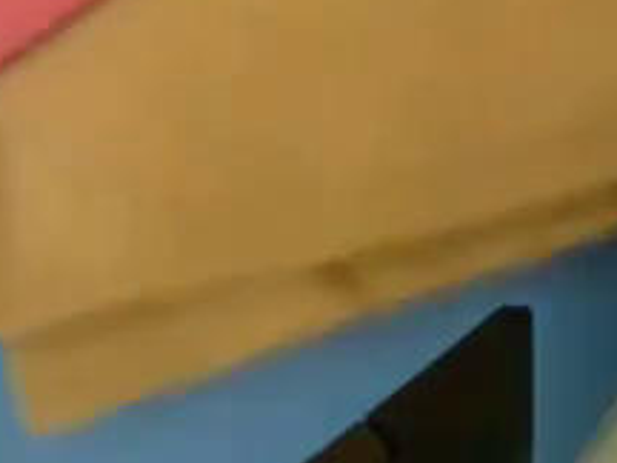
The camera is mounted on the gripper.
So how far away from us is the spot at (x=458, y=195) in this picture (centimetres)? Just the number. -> 11
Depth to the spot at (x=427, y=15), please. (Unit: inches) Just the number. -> 4
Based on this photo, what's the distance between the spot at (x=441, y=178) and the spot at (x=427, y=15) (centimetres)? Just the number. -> 2
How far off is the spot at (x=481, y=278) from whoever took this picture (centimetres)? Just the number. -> 12
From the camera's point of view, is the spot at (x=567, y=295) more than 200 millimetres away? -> nope
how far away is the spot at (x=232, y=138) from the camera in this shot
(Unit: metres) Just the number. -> 0.12
